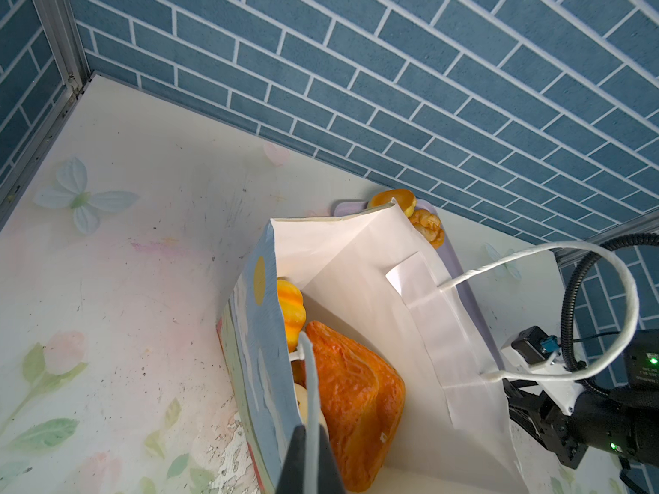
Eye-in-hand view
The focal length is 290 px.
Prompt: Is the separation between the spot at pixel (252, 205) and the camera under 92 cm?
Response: yes

